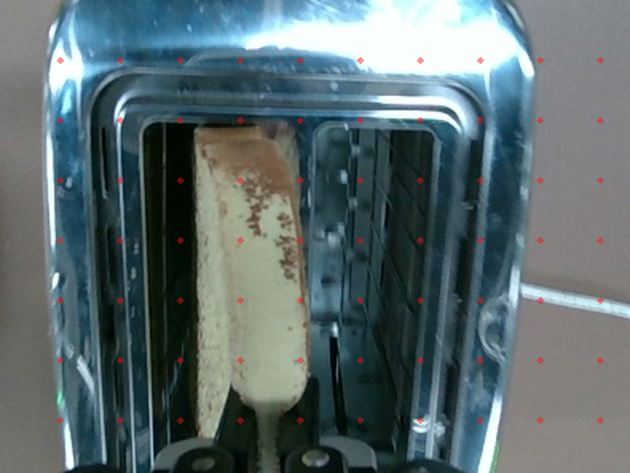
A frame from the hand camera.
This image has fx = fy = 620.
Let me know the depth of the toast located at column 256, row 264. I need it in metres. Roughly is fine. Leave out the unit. 0.14
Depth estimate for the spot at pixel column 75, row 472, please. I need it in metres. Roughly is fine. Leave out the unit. 0.11
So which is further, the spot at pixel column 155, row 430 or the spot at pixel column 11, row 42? spot at pixel column 11, row 42
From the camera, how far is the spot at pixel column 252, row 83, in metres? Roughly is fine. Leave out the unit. 0.18
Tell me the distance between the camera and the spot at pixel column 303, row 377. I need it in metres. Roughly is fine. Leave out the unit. 0.15
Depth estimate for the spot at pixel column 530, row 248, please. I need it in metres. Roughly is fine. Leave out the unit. 0.38
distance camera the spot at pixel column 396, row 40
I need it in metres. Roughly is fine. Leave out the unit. 0.18
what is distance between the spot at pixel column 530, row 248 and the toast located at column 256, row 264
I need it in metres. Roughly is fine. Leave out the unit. 0.28
